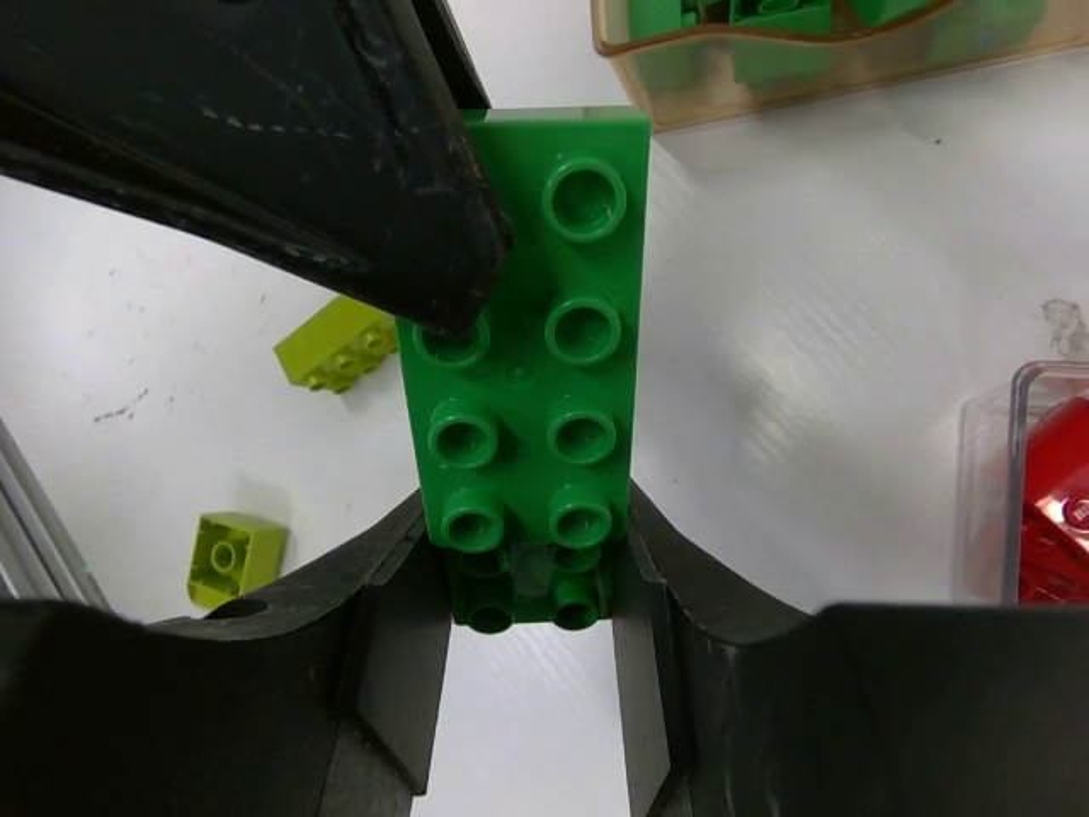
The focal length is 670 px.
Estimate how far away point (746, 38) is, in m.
0.200
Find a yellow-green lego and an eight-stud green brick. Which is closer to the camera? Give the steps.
Yellow-green lego: pixel (346, 341), depth ≈ 26.7 cm
Eight-stud green brick: pixel (523, 400), depth ≈ 9.7 cm
Depths: 9.7 < 26.7
Closer to the camera: eight-stud green brick
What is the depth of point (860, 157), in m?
0.240
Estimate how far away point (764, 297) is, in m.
0.247
